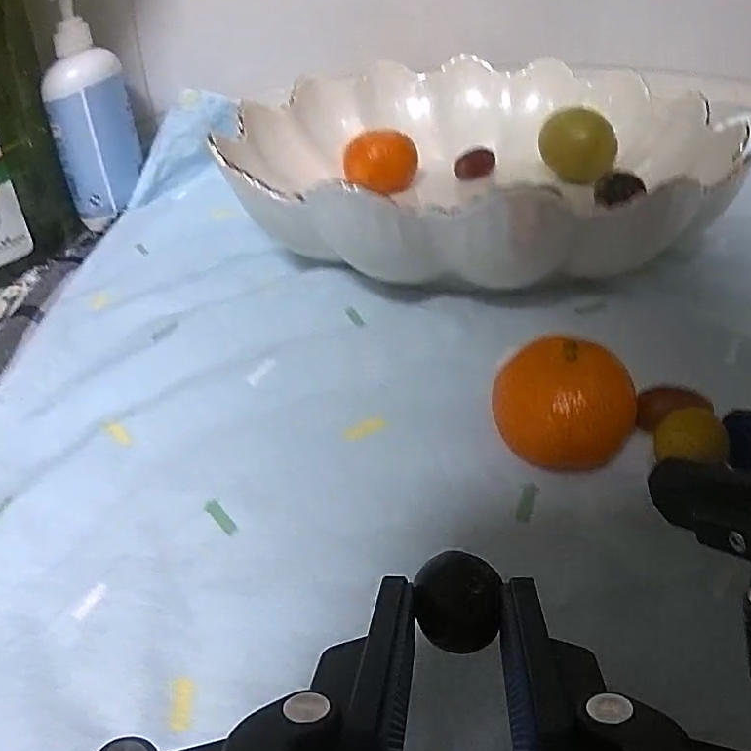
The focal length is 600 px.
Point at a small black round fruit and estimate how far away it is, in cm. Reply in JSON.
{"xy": [456, 602], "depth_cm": 11.5}
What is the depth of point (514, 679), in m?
0.089
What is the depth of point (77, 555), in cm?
16.8
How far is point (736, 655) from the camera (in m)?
0.144
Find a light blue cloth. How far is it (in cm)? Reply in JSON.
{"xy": [172, 463], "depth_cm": 19.6}
